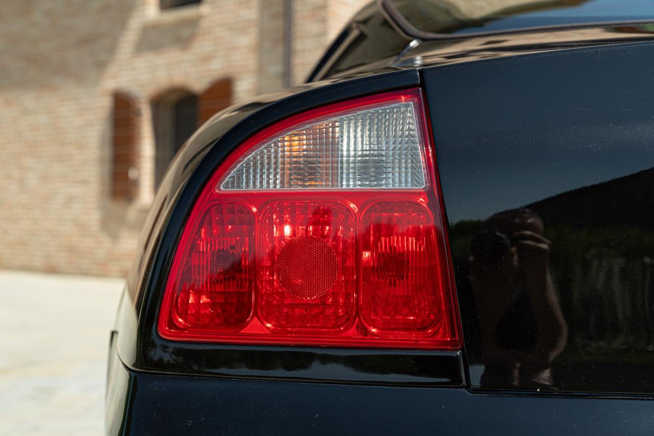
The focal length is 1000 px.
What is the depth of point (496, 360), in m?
1.142
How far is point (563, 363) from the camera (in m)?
1.134
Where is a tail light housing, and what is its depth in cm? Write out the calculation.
Position in the image: (320, 237)
Edges: (158, 321), (435, 179)
Size in the image = √((435 − 158)² + (321 − 179)²) = 311 px
Real size ≈ 37.0 cm
Depth = focal length × real size / size in the image = 1000 × 37.0 / 311 = 119.0 cm
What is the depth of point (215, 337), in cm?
120.1
